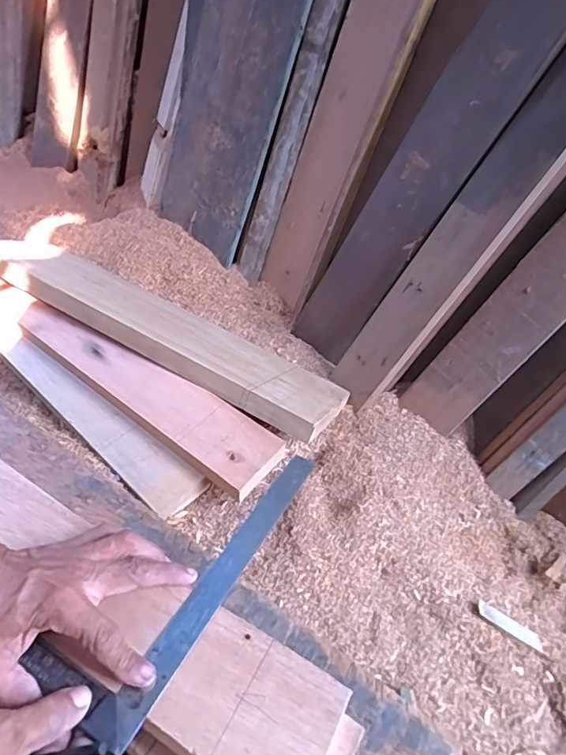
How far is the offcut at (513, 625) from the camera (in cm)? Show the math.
Edges: (476, 606), (543, 647)
True size ~ 11.2 cm
Size in pixels = sqrt((543 - 476)**2 + (647 - 606)**2) = 79 px
Focal length ~ 480 px
Depth = focal length * true size / size in pixels = 480 * 11.2 / 79 = 68.1 cm
